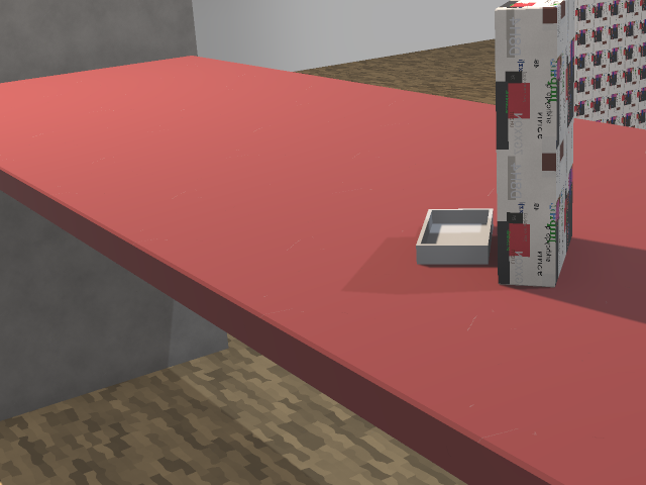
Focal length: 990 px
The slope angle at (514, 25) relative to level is 90 degrees.
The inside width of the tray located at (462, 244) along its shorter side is 0.044 m.
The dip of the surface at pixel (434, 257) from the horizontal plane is 90 degrees.
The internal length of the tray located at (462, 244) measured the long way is 0.082 m.
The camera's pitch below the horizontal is 18 degrees.
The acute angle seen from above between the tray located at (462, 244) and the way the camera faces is 13 degrees.
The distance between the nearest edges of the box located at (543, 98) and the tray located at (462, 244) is 0.013 m.
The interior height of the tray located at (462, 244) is 0.011 m.
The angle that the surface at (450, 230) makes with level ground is 0 degrees.
